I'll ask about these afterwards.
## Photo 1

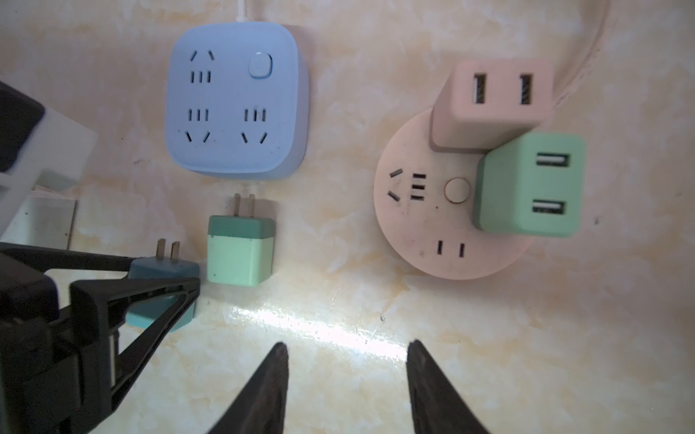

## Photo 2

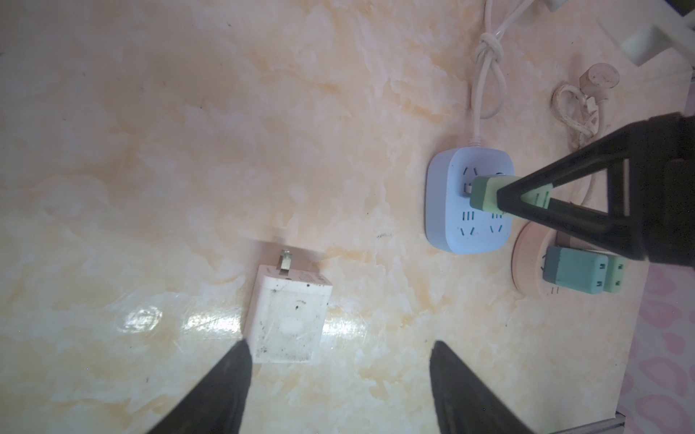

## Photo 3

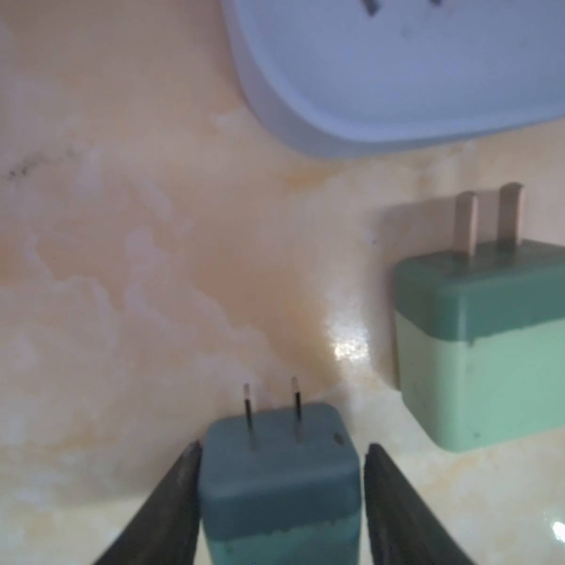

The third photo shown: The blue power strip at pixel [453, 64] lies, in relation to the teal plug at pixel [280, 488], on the right side of it in the image.
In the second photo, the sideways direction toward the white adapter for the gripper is left.
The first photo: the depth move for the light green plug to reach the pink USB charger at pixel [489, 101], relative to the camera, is closer
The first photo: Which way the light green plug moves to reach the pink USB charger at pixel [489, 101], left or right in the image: right.
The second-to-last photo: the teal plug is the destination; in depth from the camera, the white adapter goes farther
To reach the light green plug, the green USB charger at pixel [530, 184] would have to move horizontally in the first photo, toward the left.
